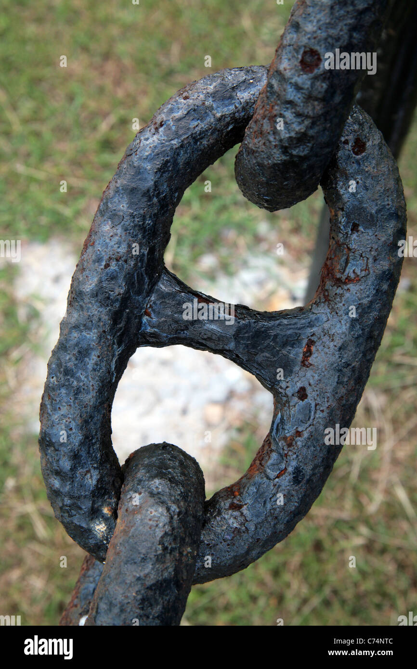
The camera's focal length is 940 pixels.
Depth estimate for the weathered metal link end at (152, 541), please.
1: 1769 millimetres 2: 508 millimetres 3: 770 millimetres 4: 1167 millimetres
2
